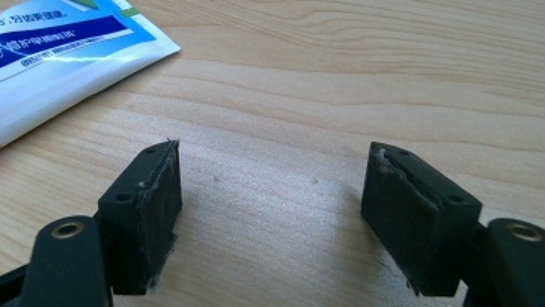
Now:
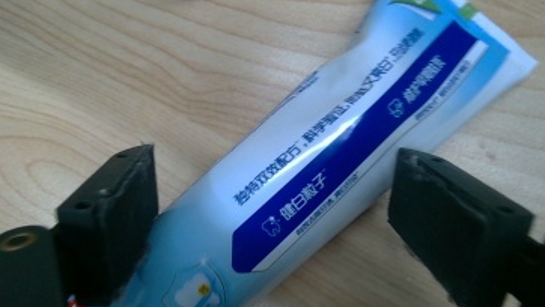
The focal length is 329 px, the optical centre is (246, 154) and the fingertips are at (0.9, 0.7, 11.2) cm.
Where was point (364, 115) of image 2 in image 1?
out of view
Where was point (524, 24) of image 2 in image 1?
[175, 19]
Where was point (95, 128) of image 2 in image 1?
out of view
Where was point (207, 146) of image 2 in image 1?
out of view
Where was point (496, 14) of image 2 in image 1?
[156, 14]
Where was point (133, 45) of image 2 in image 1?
out of view
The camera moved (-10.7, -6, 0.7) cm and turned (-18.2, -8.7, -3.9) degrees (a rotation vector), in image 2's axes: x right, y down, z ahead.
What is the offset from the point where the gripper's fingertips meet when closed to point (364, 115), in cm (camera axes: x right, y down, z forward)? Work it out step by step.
Same point in image 1: out of view, so can't triangulate
Depth by eye: about 9.4 cm
Right of the camera = (x - centre x) * depth / focal length = (364 - 246) * 9.4 / 329 = 3.4 cm
Down from the camera = (y - centre y) * depth / focal length = (115 - 154) * 9.4 / 329 = -1.1 cm
Offset = (right, down, depth) - fingertips = (3.4, -1.1, 9.4) - (0.9, 0.7, 11.2) = (2.5, -1.8, -1.8) cm
Would closing now pinch that exact spot? no
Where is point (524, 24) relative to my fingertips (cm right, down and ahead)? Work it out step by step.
Same point in image 1: (175, 19)
Lens distortion: small
Without the rotation = (175, 19) rotated by (18.2, 8.7, 3.9) degrees = (232, -126)
Parallax in x = 232 - 524 = -292 px
Pixels from centre = 232 - 246 = -14 px
Depth = (focal length * move right - pixels from centre * move ahead) / parallax = (329 * (-10.7) - (-14) * 0.7) / (-292) = (-3520.3 - (-9.8)) / (-292) = -3510.5 / (-292) = 12.0 cm
Right of the camera: about 10.3 cm
Down from the camera: about -4.8 cm
Offset = (right, down, depth) - fingertips = (10.3, -4.8, 12.0) - (0.9, 0.7, 11.2) = (9.4, -5.5, 0.8) cm
Would closing now pinch that exact spot? no
